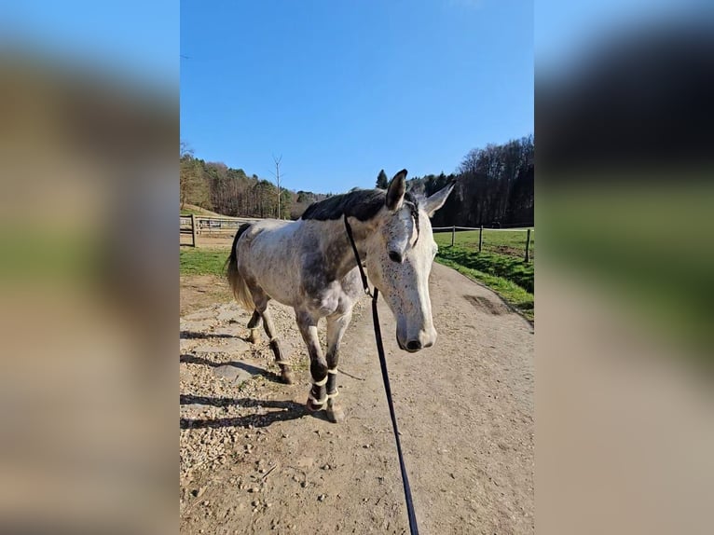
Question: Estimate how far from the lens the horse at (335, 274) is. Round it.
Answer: 2.2 m.

